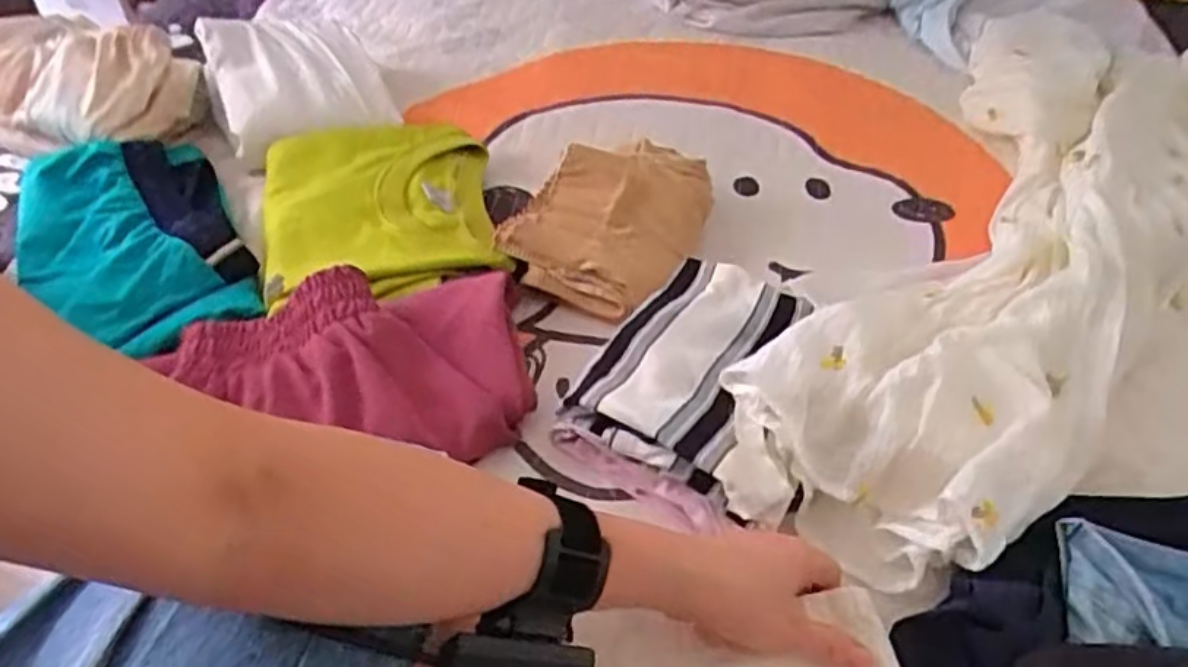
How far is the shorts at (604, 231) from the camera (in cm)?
69.8
